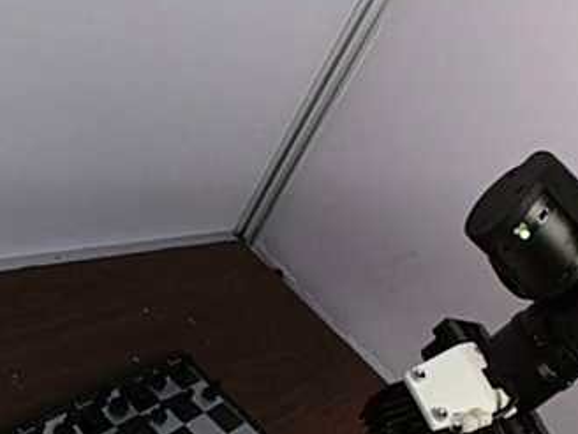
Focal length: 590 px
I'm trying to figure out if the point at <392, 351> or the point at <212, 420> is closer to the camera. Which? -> the point at <212, 420>
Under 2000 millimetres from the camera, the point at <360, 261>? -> yes
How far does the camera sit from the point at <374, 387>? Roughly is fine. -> 756 millimetres
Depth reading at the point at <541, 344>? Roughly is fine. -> 329 millimetres
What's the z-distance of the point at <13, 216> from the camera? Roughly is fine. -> 608 millimetres
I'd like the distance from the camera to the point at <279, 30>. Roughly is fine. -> 754 millimetres
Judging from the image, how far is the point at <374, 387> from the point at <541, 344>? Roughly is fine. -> 455 millimetres
